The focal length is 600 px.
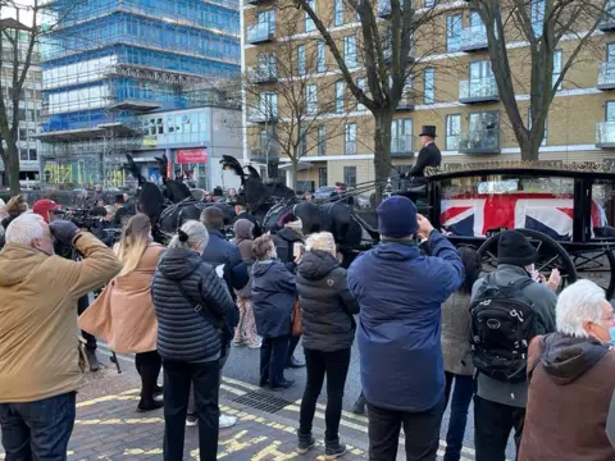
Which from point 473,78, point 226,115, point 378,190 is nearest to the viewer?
point 378,190

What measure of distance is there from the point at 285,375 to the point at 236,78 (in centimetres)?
3835

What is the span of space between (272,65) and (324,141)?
32.1ft

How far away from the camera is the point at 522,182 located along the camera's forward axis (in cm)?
717

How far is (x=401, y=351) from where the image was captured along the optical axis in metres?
3.40

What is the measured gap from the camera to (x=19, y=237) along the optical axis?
3.40 m

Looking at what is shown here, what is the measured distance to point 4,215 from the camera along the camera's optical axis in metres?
8.71

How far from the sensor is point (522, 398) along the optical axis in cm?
345

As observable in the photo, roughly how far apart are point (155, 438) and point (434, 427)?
8.22ft

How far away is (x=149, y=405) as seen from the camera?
5.54m

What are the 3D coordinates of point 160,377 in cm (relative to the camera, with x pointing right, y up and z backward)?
(-163, -163, -676)

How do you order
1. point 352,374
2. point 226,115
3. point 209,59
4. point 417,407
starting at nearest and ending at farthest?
point 417,407 < point 352,374 < point 226,115 < point 209,59

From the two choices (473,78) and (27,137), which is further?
(27,137)

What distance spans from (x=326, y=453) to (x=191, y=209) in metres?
6.35

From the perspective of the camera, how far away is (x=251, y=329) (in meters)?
8.13

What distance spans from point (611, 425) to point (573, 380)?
0.28 m

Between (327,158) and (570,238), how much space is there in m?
37.3

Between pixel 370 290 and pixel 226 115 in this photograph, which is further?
pixel 226 115

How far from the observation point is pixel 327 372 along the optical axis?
4716 millimetres

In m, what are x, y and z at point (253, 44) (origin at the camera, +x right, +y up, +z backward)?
(-4.08, 14.00, -45.37)

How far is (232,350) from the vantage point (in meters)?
7.88

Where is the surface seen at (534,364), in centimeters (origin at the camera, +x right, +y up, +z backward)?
(106, -63, -279)

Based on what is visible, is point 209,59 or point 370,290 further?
point 209,59
